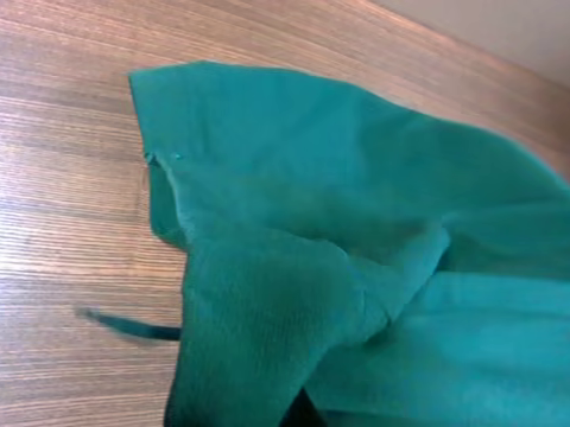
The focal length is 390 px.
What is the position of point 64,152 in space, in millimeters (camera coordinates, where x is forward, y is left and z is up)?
(297, 179, 50)

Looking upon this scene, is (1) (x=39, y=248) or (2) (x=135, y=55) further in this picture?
(2) (x=135, y=55)

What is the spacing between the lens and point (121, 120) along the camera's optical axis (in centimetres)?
32.4

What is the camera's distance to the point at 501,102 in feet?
1.983

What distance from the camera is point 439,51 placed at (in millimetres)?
559

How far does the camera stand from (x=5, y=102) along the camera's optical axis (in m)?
0.283

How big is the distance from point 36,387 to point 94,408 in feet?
0.144

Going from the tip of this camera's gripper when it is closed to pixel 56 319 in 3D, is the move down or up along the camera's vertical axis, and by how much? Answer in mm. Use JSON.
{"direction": "down", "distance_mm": 45}

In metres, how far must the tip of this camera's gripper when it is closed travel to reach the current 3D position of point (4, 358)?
0.252

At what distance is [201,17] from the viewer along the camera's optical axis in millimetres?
385

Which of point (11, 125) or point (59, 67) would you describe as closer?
point (11, 125)

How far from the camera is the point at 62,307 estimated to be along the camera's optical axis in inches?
10.79

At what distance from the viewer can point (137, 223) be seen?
0.313 meters

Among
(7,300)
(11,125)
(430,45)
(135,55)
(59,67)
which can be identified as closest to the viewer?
(7,300)

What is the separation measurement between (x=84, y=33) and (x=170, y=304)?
249 millimetres

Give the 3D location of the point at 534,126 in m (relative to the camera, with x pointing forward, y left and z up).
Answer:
(0.632, -0.389, 0.136)

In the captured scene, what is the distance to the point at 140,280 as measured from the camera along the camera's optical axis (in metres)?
0.305

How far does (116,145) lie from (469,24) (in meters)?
0.512

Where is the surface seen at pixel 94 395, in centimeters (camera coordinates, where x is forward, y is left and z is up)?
(27.3, 14.1, -13.5)

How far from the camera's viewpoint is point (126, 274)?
30.1 cm

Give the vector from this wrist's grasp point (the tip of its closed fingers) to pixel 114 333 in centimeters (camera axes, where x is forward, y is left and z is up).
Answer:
(19.3, 12.3, -6.0)

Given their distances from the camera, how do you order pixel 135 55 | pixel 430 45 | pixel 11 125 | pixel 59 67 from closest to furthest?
1. pixel 11 125
2. pixel 59 67
3. pixel 135 55
4. pixel 430 45

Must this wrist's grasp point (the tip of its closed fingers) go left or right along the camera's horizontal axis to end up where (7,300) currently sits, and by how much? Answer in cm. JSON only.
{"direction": "left", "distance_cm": 19.0}

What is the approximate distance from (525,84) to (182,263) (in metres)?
0.622

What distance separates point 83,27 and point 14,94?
0.286ft

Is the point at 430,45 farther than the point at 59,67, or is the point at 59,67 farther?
the point at 430,45
